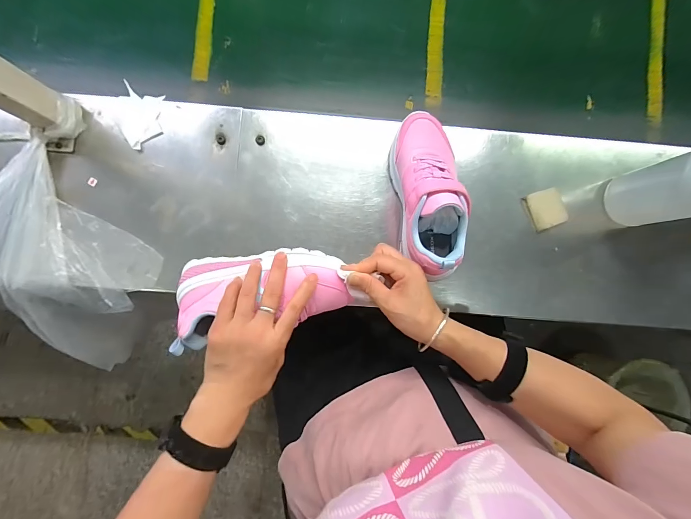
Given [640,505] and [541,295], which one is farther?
[541,295]

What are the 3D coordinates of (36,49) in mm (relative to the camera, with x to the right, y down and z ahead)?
(-471, -320, 484)

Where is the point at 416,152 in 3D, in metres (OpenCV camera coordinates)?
(0.089, -0.134, 0.397)

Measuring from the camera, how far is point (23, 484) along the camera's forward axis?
3.883ft

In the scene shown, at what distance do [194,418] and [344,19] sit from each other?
0.574m

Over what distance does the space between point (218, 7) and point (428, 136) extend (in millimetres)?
391

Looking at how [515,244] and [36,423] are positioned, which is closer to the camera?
[515,244]

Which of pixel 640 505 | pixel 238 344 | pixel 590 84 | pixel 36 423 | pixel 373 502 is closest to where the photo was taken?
pixel 640 505

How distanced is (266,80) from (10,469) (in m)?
1.676

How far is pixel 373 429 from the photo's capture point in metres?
0.359

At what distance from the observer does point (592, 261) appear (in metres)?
0.468

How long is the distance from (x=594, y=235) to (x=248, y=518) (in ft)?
4.740

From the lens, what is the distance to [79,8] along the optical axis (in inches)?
19.60

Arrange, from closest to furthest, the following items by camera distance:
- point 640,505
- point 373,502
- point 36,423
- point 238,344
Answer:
point 640,505 → point 373,502 → point 238,344 → point 36,423

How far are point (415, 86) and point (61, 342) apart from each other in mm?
708

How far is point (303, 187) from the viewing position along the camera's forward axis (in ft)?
1.480

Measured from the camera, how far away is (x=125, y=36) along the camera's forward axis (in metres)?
0.495

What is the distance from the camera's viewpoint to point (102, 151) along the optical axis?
45.5cm

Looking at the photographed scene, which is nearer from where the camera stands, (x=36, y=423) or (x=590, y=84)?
(x=590, y=84)

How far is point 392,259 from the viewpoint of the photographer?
0.362 meters

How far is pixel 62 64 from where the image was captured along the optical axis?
484mm

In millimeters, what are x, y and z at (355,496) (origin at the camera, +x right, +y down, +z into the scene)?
(9, 203, 273)

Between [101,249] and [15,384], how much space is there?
4.145 feet
